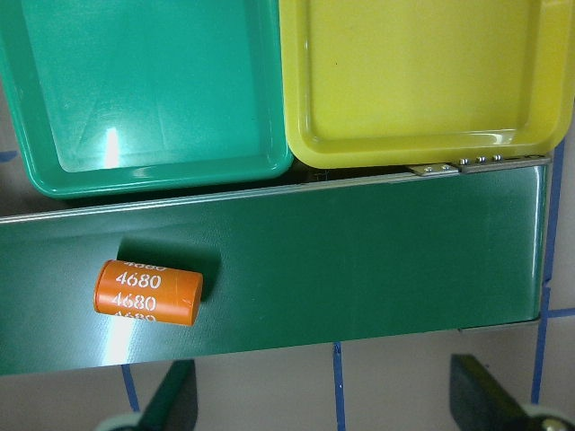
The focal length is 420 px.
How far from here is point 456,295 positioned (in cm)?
38.6

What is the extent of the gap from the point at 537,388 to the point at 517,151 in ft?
1.012

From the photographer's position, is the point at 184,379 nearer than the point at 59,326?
Yes

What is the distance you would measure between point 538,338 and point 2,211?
604mm

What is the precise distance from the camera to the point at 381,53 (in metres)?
0.387

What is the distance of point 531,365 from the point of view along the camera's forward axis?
1.624 feet

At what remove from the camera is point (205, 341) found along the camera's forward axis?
0.394 m

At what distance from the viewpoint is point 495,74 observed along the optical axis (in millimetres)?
395

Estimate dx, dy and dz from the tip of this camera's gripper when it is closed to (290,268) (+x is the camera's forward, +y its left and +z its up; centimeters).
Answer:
(21.4, 1.1, 1.0)

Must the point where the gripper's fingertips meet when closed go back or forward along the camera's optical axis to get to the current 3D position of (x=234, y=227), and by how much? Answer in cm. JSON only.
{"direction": "forward", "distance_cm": 20.2}

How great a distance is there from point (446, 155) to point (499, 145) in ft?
0.174

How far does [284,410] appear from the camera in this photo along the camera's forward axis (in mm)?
502

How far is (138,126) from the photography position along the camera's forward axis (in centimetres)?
40.1

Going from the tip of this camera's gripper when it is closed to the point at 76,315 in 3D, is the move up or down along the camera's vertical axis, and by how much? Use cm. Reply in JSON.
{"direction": "down", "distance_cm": 3.4}

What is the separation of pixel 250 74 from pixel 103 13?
0.456 feet

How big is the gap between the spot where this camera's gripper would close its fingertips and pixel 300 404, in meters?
0.380

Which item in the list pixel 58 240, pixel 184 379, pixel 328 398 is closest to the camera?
pixel 184 379

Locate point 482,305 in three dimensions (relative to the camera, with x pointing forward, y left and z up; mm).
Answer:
(390, -180, -84)

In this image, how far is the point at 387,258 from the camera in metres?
0.373

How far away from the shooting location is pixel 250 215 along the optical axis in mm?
359

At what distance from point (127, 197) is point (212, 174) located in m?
0.091

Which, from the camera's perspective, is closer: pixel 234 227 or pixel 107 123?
pixel 234 227

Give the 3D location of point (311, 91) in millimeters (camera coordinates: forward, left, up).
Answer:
(394, -21, 118)

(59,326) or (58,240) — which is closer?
(58,240)

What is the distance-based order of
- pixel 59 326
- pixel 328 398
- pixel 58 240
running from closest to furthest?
1. pixel 58 240
2. pixel 59 326
3. pixel 328 398

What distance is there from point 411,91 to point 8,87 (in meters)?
0.367

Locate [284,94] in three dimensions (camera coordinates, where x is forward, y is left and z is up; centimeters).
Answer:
(37.0, 0.4, 10.7)
